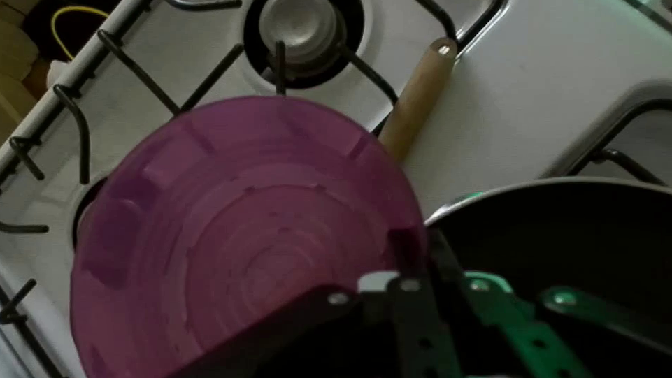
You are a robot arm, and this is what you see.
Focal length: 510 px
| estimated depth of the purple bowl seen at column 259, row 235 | 7.5 inches. |
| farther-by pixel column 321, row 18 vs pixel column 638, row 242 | 5.3 inches. |
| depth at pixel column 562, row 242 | 10.6 inches. |
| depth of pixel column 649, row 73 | 12.7 inches. |
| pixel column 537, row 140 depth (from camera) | 13.2 inches. |
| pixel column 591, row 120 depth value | 12.9 inches. |
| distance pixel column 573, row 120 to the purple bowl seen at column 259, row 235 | 9.2 inches. |
